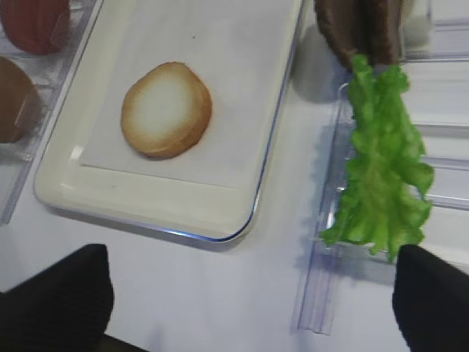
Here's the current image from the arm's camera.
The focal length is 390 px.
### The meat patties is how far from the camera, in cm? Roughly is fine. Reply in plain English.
Looking through the camera, the meat patties is about 44 centimetres away.

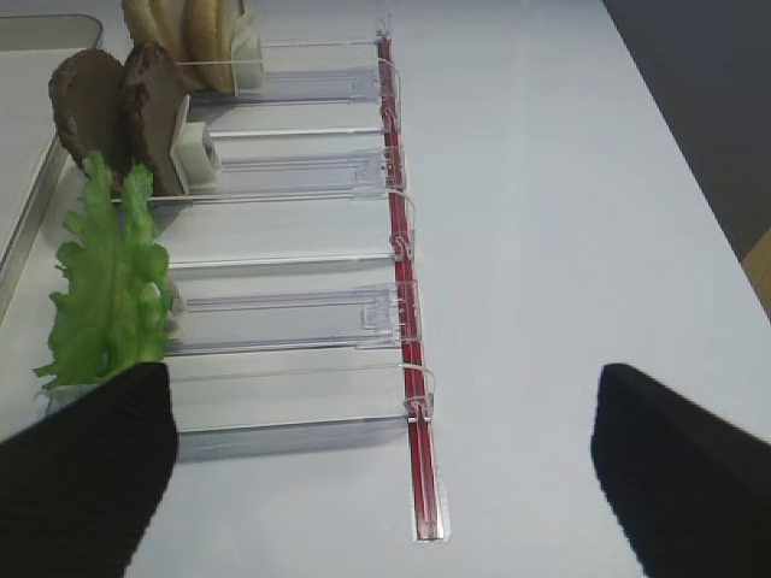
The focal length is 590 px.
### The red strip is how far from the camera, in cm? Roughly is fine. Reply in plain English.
Looking through the camera, the red strip is about 34 centimetres away.

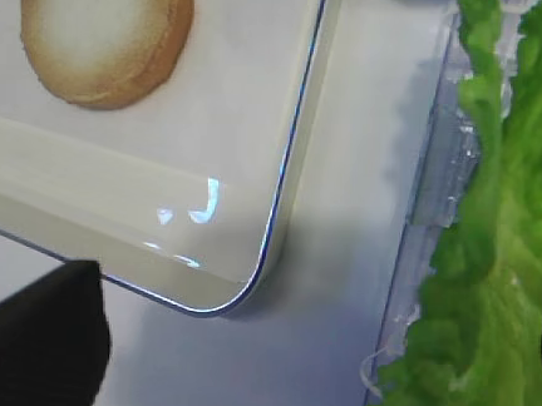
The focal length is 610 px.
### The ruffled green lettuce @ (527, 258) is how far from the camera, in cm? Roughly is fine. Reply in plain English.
Looking through the camera, the ruffled green lettuce @ (527, 258) is about 13 centimetres away.

